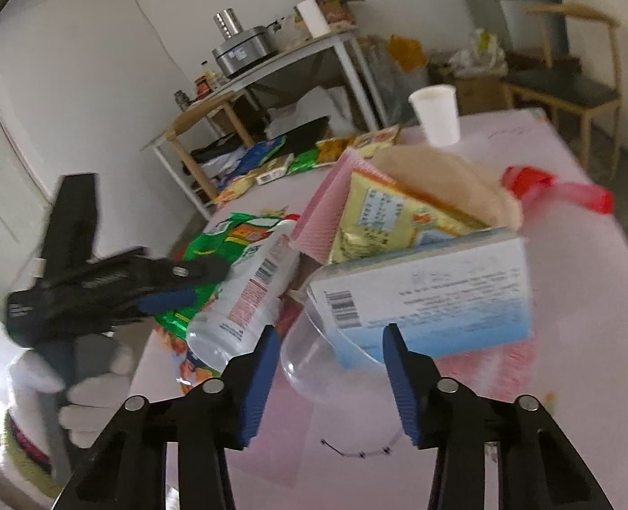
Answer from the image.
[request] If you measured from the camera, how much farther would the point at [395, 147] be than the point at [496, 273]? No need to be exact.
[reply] approx. 61 mm
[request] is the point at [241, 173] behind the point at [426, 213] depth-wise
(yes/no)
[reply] yes
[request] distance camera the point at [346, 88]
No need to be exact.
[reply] approx. 1420 mm
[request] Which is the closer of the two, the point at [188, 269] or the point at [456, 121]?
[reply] the point at [188, 269]
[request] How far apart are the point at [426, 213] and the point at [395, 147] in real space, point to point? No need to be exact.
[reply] approx. 61 mm
